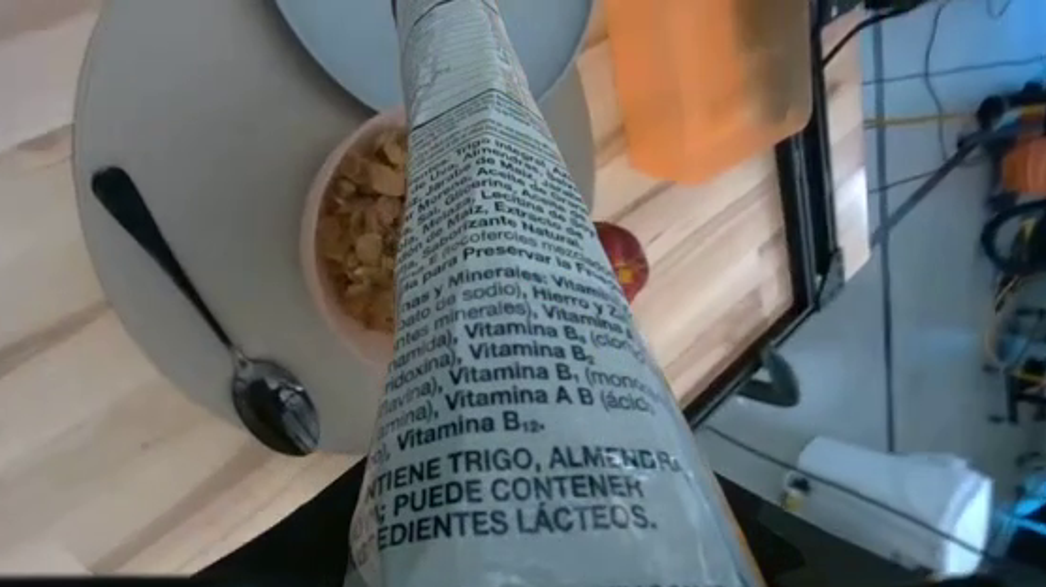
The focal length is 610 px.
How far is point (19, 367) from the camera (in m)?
0.324
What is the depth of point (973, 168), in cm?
321.8
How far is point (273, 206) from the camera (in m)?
0.379
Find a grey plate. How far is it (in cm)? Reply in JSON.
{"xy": [345, 29], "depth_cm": 37.5}
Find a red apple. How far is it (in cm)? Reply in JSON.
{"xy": [621, 245], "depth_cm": 45.1}
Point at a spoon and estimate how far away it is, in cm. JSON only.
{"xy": [273, 405], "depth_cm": 38.6}
